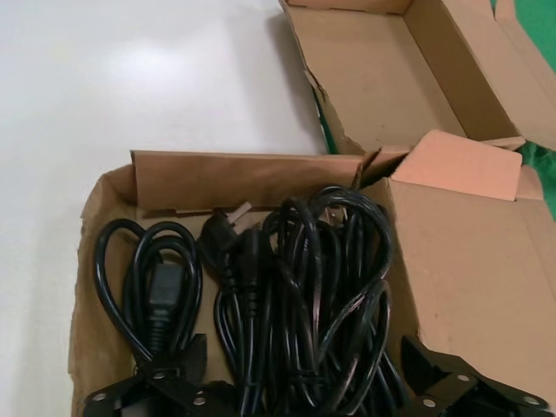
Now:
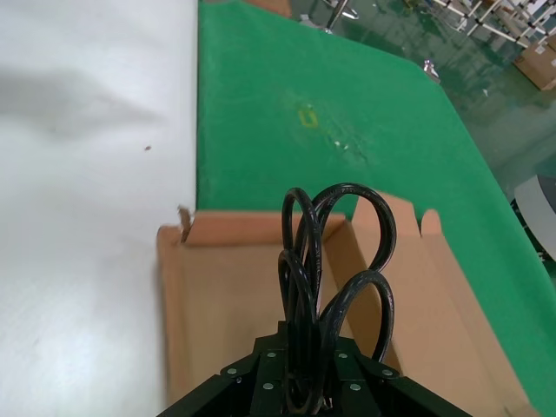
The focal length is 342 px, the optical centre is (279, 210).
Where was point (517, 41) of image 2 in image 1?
out of view
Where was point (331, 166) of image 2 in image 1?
out of view
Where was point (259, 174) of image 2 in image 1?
out of view
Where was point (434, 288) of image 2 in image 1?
[510, 57]
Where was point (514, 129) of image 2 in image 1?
out of view
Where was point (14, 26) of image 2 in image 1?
out of view
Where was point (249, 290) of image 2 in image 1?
[346, 42]
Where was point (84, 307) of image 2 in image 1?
[221, 45]
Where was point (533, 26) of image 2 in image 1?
out of view
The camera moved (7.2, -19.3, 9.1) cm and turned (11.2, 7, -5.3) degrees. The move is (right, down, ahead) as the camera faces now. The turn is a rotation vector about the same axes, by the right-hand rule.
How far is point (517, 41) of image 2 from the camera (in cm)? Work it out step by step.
Same point in image 1: out of view, so can't triangulate
Depth ≈ 429.1 cm
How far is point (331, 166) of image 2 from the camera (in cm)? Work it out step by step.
Same point in image 1: out of view, so can't triangulate
Depth ≈ 50.6 cm
